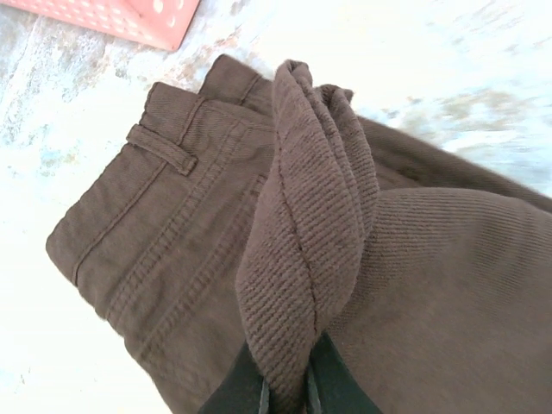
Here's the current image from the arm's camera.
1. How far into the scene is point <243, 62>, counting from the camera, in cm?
24.9 centimeters.
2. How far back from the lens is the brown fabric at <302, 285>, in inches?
2.8 inches.
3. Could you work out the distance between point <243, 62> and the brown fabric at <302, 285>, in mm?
219 millimeters.
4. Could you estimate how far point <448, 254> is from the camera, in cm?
13.6 centimeters.
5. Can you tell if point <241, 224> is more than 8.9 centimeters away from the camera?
Yes.
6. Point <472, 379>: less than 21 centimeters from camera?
Yes.
